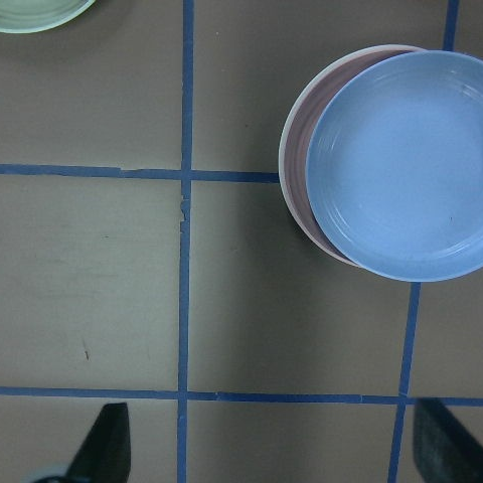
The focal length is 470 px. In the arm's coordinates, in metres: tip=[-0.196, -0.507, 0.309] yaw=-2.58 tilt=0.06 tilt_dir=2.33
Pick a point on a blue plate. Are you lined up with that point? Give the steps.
Blue plate: at (427, 151)
Where the gripper would land: (242, 246)
Gap right in the image ≈ 0.168 m
Gap up in the image ≈ 0.090 m
Image right, in the arm's axes = (cos(yaw), sin(yaw)) = (cos(-2.58), sin(-2.58)) = (-0.846, -0.533)
Image up, in the arm's axes = (-sin(yaw), cos(yaw)) = (0.533, -0.846)
Move = gap right × image right + gap up × image up = 0.168 × (-0.846, -0.533) + 0.090 × (0.533, -0.846) = (-0.094, -0.166) m
Goal = tip + move = (-0.196, -0.507) + (-0.094, -0.166) = (-0.290, -0.673) m
Length of the move = √((-0.094)² + (-0.166)²) = 0.191 m
Lined up (within 0.02 m)? 0.191 ≥ 0.02, so no
